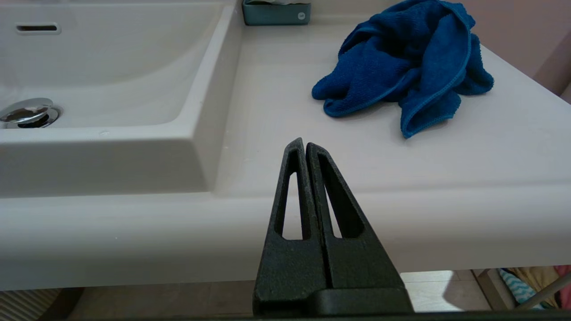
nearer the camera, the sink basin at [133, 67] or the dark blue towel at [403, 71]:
The dark blue towel
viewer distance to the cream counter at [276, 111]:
315 millimeters
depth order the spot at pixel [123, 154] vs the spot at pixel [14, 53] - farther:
The spot at pixel [14, 53]
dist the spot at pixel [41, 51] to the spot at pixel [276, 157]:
450 millimeters
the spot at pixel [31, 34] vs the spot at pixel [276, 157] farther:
The spot at pixel [31, 34]
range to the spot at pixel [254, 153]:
264 millimeters
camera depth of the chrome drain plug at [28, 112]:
404 millimeters
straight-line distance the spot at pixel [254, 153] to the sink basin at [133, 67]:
320 millimeters
